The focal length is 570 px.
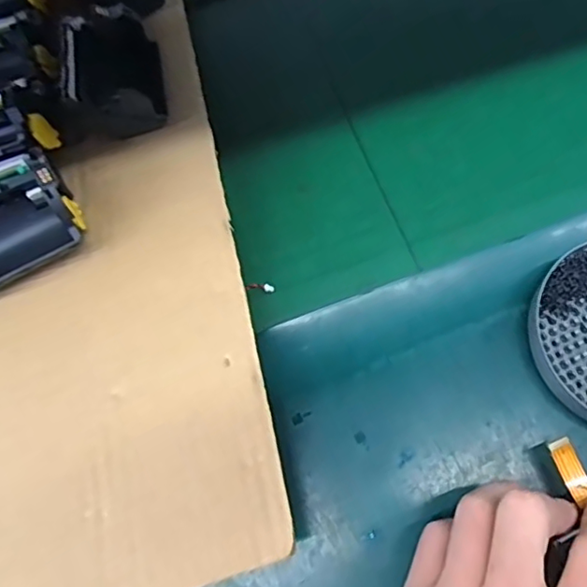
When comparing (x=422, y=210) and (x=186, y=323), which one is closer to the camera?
(x=186, y=323)

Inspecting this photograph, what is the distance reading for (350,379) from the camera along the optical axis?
13.04 inches

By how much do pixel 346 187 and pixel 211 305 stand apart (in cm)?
14.3

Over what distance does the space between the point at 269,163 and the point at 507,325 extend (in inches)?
7.91

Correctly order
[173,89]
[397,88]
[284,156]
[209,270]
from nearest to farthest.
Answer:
[209,270]
[173,89]
[284,156]
[397,88]

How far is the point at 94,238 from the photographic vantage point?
33.2 cm

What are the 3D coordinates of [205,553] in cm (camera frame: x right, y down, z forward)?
(-3.6, 11.1, 26.1)

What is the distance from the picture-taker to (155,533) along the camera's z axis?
266mm

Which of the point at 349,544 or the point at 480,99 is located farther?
the point at 480,99

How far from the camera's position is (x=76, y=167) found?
1.141 ft

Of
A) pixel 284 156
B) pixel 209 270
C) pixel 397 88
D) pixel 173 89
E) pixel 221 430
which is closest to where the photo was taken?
pixel 221 430

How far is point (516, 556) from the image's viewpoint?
0.23 metres

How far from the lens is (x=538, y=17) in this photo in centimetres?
58.4

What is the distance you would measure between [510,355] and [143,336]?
20.6 cm

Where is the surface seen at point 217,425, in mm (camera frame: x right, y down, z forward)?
(-34, 62, 283)

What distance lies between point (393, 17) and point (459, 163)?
0.818ft

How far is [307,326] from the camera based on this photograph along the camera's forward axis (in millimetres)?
344

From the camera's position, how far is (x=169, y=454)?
0.28 metres

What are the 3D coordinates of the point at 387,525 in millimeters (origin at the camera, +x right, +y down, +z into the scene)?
(51, 123, 308)

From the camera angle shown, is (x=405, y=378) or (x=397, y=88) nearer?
(x=405, y=378)

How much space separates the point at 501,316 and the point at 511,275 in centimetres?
2.9

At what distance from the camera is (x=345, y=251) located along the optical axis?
1.243 ft

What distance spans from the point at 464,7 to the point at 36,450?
562 millimetres
